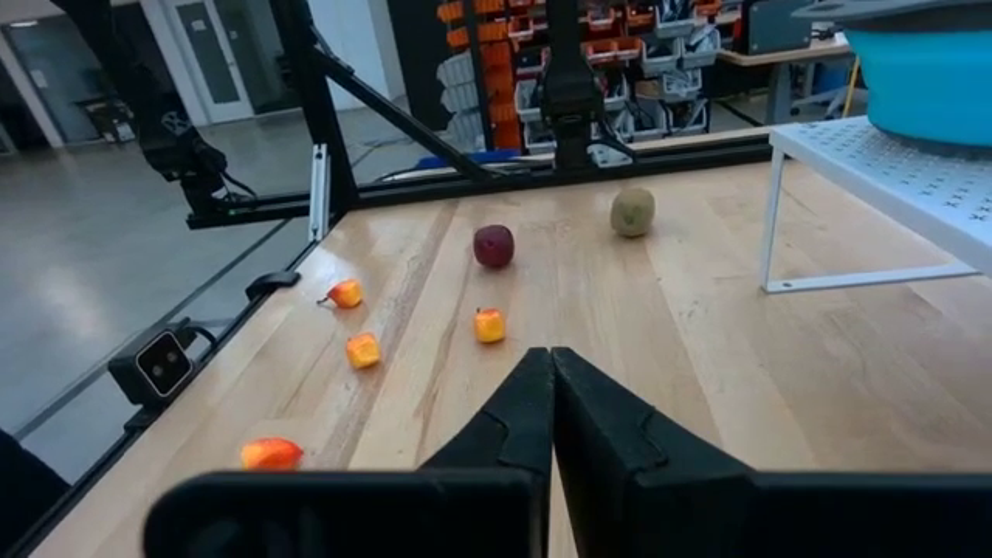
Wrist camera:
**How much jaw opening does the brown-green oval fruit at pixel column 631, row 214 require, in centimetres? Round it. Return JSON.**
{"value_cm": 5}

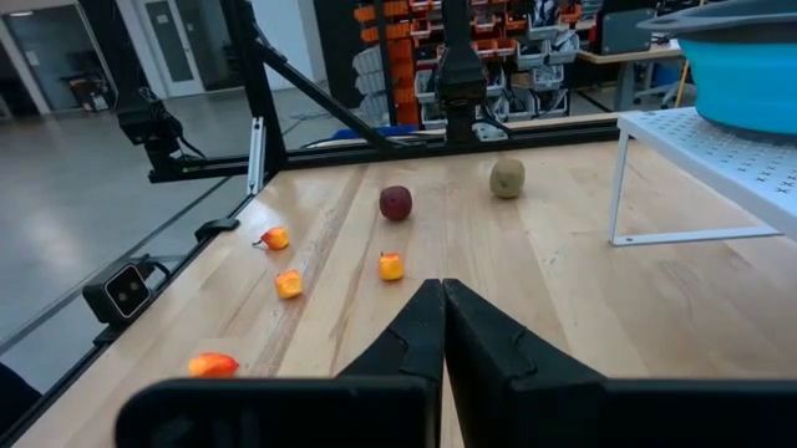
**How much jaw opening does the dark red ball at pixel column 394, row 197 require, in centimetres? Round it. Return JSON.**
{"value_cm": 4}

